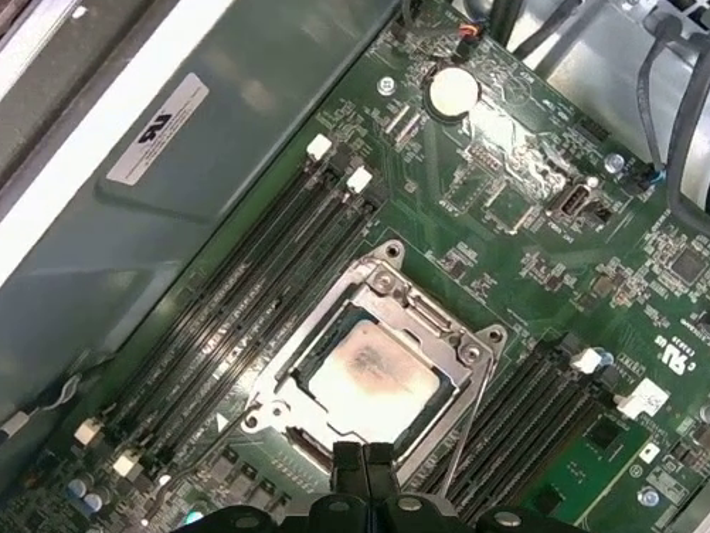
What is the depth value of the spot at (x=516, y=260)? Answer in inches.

9.4 in.

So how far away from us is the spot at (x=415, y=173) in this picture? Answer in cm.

23.7 cm.

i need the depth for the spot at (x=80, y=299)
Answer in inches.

6.5 in.

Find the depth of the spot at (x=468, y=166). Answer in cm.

23.8 cm.

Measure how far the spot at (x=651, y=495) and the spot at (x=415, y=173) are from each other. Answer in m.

0.167 m.

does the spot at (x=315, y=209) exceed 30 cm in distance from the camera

No.

